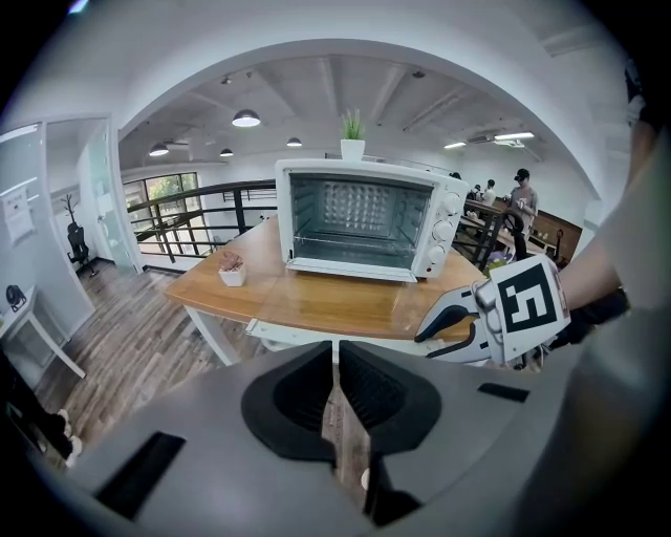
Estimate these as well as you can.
| 3D distance between the point at (367, 280) and the point at (424, 290) (centimeters) | 15.0 |
| proximity winner the point at (420, 174) vs the point at (425, 325) | point at (425, 325) |
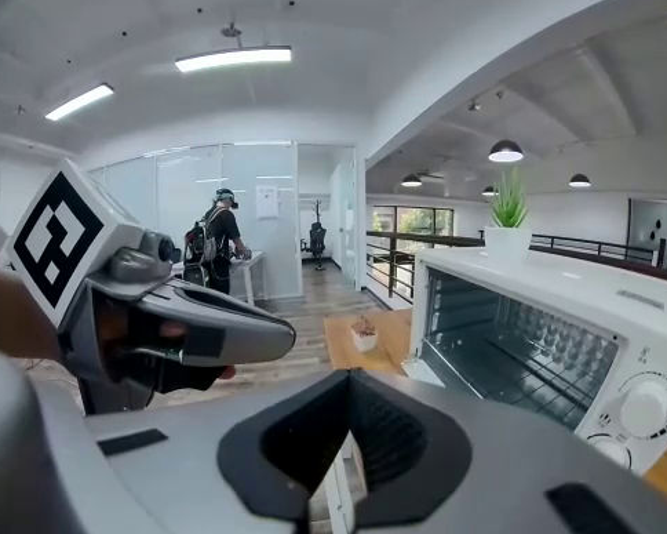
| 3D distance between the point at (520, 305) and the point at (471, 206) (centimeters) | 666.6 |
| proximity winner the point at (177, 319) vs the point at (290, 236) | point at (177, 319) |
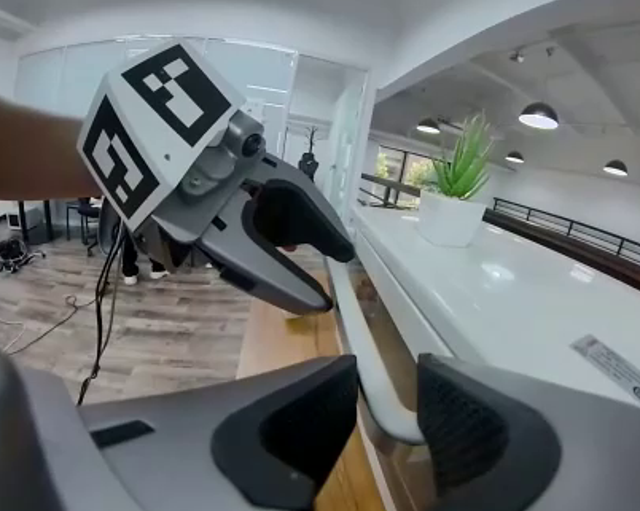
| 3D distance between the point at (529, 120) and the point at (484, 249) (centimeters) | 332.8 |
| proximity winner the point at (538, 109) vs the point at (578, 202) | point at (538, 109) |
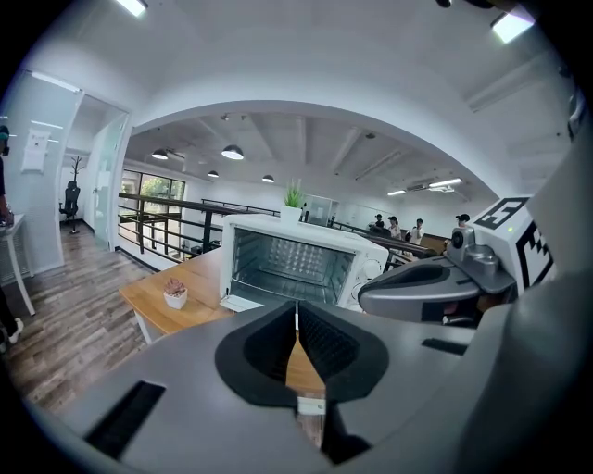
| 3D distance between the point at (306, 289) and the point at (354, 192) (centimeters) | 577.3 |
| proximity winner the point at (306, 289) vs the point at (348, 266) | point at (348, 266) |
